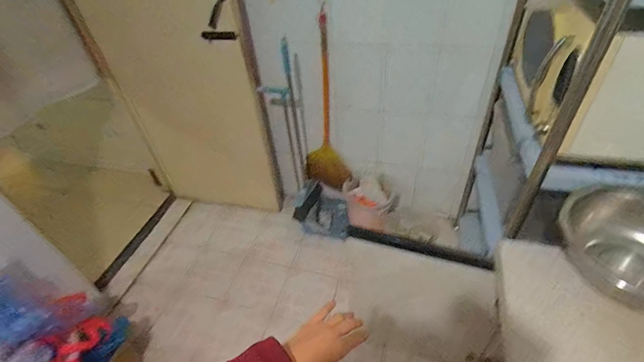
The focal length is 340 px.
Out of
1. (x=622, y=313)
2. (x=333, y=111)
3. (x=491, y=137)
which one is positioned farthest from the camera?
(x=333, y=111)

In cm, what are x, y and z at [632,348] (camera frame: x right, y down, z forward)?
(55.7, 30.0, 60.6)

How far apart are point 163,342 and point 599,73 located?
184.0 cm

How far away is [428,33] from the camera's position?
1.433 metres

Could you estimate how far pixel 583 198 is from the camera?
0.724 meters

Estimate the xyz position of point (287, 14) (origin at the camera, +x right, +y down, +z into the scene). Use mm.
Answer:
(-134, -639, 1298)

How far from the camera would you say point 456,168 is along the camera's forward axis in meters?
1.679

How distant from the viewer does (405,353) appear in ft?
4.390

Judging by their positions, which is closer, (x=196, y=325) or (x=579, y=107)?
(x=579, y=107)

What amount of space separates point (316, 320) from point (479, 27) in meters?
1.364

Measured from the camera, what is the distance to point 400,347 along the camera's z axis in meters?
1.348

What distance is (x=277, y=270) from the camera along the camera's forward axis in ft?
5.709

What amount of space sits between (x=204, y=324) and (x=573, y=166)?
1611 millimetres

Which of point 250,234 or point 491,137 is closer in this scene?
point 491,137

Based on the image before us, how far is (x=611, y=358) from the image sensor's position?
0.593m

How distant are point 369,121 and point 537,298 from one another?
1.135m

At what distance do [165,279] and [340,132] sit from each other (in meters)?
1.191

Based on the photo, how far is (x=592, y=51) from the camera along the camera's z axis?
61.2cm

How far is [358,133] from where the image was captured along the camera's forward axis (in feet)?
5.555

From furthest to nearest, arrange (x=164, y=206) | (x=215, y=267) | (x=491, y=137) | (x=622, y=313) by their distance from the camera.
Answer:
(x=164, y=206) > (x=215, y=267) > (x=491, y=137) > (x=622, y=313)

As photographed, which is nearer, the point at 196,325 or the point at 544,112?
the point at 544,112

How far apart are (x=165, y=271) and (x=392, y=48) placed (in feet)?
5.220

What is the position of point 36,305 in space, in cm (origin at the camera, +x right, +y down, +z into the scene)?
(-92.5, 40.5, 109.7)
